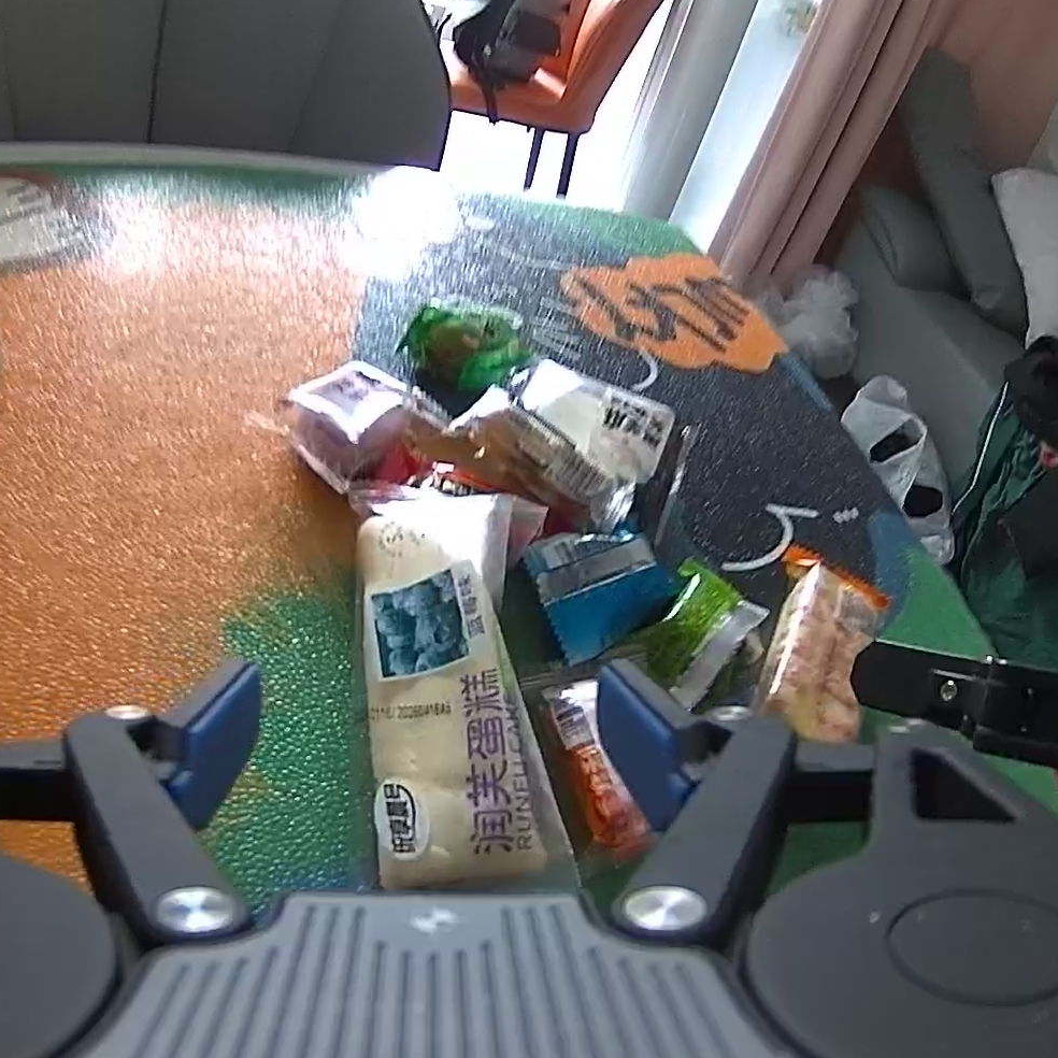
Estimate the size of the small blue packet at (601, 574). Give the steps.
Actual span ≈ 3.5 cm
Edge pixels: (584, 534), (628, 635)
Span in the image = √((628 − 584)² + (635 − 534)²) = 110 px
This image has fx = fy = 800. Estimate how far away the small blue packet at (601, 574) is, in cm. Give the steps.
Depth = focal length × actual span ÷ span in the image = 800 × 3.5 ÷ 110 = 25.5 cm
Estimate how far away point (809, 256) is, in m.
1.76
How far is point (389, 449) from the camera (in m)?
0.27
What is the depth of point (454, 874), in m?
0.17
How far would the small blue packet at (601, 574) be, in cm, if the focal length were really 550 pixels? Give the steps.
Depth = focal length × actual span ÷ span in the image = 550 × 3.5 ÷ 110 = 17.5 cm
